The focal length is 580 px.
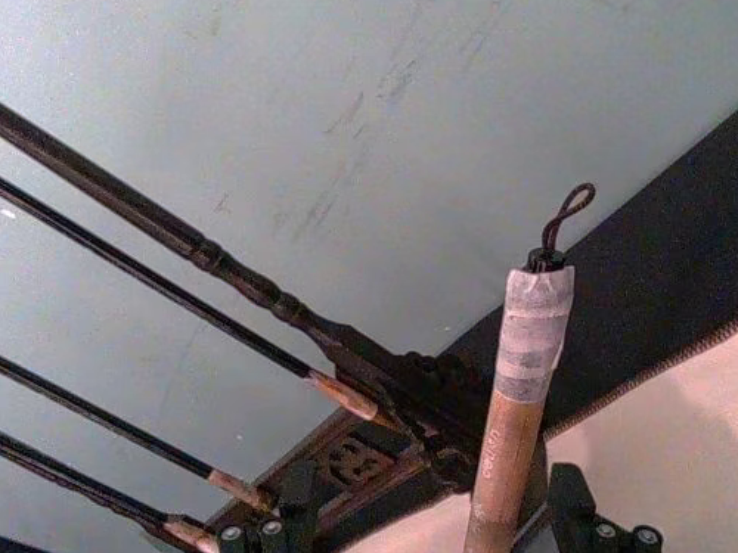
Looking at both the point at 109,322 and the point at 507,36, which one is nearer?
the point at 507,36

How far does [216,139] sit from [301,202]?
0.073 metres

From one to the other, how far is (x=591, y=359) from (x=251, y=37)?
0.281 metres

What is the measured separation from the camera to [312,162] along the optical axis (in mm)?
415

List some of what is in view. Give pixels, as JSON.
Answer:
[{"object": "brush", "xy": [521, 387]}]

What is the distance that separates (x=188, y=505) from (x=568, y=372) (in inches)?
24.08

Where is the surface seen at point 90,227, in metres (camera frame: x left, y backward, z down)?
(0.227, -0.491, -0.040)

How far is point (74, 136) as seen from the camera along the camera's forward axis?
1.440 feet

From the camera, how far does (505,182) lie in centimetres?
39.4

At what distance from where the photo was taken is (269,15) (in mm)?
358

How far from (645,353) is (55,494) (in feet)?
2.666

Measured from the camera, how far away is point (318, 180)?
42.2 cm

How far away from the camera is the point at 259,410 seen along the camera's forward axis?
60.8 cm

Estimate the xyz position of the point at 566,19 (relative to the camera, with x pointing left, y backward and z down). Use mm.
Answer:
(-112, -326, -146)

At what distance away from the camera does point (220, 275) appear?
25.3 centimetres

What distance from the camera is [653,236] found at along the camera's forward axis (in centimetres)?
32.9

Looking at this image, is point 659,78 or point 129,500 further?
point 129,500
